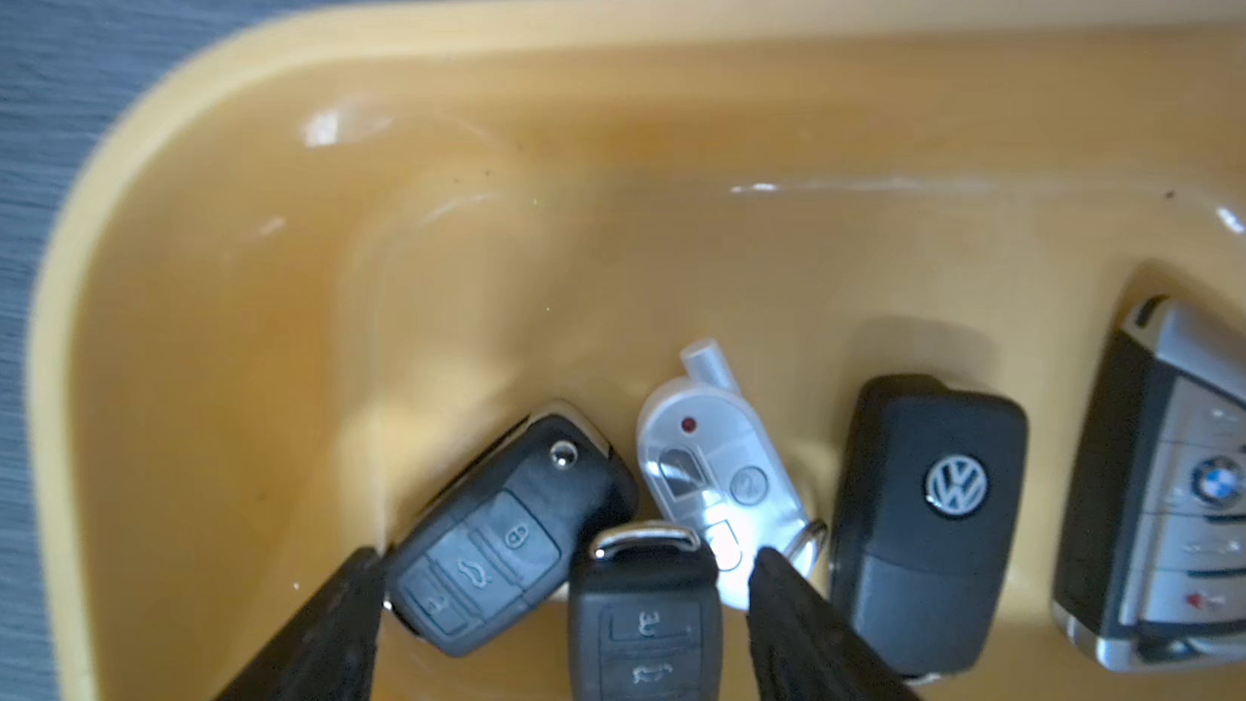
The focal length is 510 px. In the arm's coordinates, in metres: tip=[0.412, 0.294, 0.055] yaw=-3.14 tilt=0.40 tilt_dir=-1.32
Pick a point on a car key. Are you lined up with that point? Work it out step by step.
Car key: pixel (645, 632)
Where the gripper would land: (588, 539)
Error right in the image ≈ 0.012 m
Error up in the image ≈ -0.015 m
Image right, in the arm's axes = (cos(yaw), sin(yaw)) = (cos(-3.14), sin(-3.14)) = (-1.000, -0.002)
Image up, in the arm's axes = (-sin(yaw), cos(yaw)) = (0.002, -1.000)
Move = error right × image right + error up × image up = 0.012 × (-1.000, -0.002) + (-0.015) × (0.002, -1.000) = (-0.012, 0.015) m
Goal = tip + move = (0.412, 0.294) + (-0.012, 0.015) = (0.400, 0.309) m
Length of the move = √((-0.012)² + 0.015²) = 0.019 m
Lined up (within 0.02 m)? 0.019 < 0.02, so yes
